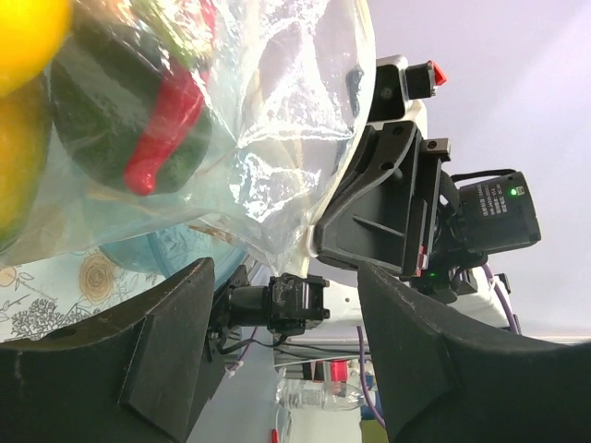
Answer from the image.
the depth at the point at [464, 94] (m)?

0.657 m

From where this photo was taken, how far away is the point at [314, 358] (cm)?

86.8 cm

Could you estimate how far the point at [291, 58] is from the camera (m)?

0.127 m

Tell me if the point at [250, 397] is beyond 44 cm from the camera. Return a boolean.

True

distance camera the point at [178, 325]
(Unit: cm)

10.3 cm

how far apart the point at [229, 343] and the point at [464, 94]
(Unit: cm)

60.0 cm

